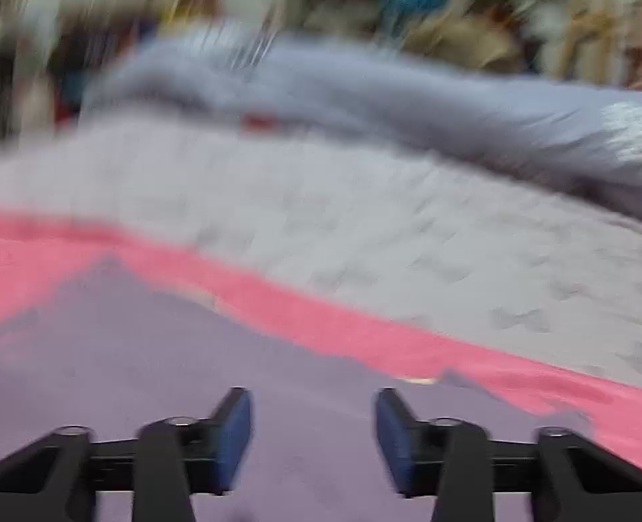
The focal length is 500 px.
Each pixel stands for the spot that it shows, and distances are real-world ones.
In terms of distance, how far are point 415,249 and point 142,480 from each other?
0.452m

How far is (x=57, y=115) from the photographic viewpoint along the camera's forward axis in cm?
158.6

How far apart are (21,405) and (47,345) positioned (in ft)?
0.174

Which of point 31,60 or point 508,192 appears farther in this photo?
point 31,60

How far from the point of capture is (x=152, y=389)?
24.5 cm

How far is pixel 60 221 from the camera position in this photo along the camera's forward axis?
44.3 centimetres

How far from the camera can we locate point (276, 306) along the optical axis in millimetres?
367

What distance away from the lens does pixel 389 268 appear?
0.459 metres

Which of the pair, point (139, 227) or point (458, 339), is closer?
point (458, 339)

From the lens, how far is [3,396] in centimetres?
21.0

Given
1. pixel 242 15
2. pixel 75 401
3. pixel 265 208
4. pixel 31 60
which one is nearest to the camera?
pixel 75 401

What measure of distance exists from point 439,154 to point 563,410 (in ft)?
2.008

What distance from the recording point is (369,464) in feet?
0.722

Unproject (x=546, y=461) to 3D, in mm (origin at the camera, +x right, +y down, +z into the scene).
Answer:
(40, 35, 78)

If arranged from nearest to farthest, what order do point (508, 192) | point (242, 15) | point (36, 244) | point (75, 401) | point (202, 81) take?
1. point (75, 401)
2. point (36, 244)
3. point (508, 192)
4. point (202, 81)
5. point (242, 15)

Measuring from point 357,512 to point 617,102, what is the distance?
0.880m

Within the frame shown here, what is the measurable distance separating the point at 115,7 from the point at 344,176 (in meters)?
1.734

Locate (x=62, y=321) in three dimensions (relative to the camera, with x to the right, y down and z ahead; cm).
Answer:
(-16.0, 3.6, 28.1)

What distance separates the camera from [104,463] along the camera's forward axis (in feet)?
0.263

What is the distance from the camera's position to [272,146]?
2.523 ft

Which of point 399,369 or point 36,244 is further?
point 36,244

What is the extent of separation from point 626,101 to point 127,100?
97.4cm

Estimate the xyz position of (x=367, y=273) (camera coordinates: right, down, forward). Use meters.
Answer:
(0.042, 0.011, 0.446)
